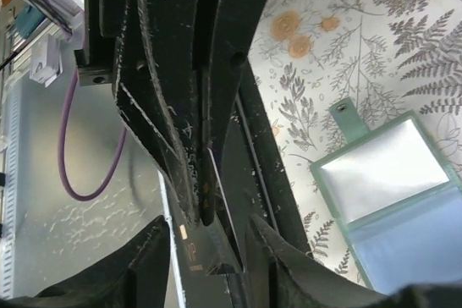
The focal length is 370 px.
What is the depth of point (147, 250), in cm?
10.1
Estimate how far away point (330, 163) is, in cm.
34.1
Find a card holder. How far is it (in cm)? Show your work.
Pixel: (419, 233)
Opposite edges: (351, 249), (456, 175)
Span in pixels = sqrt((456 - 351)^2 + (249 - 175)^2) = 128 px
Real span: about 10.2 cm
Depth = focal length * real span / span in pixels = 370 * 10.2 / 128 = 29.5 cm
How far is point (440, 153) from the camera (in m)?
0.301
